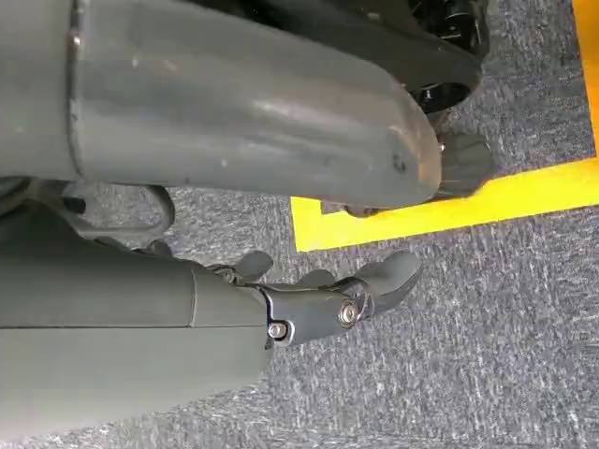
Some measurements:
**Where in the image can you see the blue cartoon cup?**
No blue cartoon cup in view.

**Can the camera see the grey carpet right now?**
Yes.

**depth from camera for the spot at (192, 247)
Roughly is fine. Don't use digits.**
Ninety-two centimetres.

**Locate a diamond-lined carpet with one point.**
Diamond-lined carpet not visible.

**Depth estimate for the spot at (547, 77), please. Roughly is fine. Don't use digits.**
Fifty-six centimetres.

